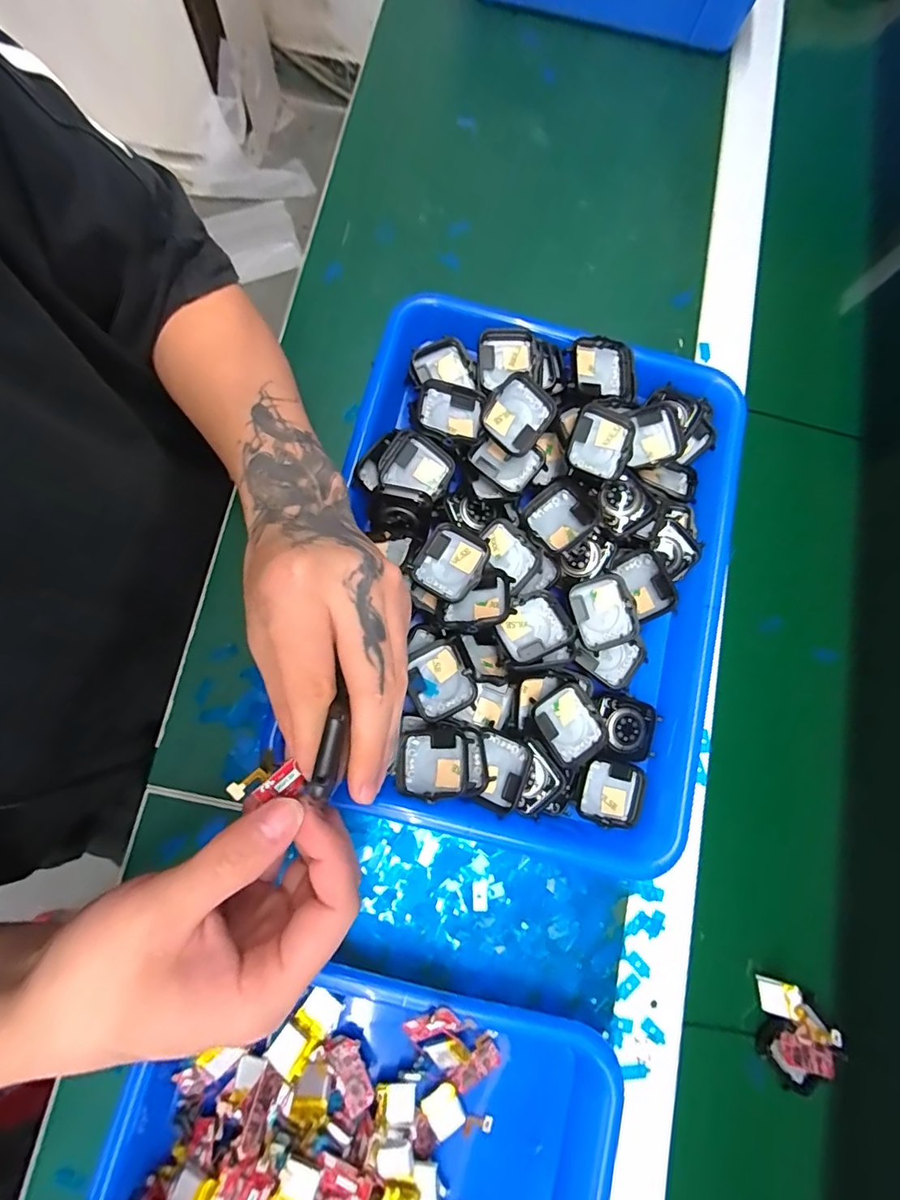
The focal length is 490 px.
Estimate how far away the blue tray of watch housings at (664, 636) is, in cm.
30.8
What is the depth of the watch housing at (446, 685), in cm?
29.2
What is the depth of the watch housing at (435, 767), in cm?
28.1
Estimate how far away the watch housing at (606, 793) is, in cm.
29.5
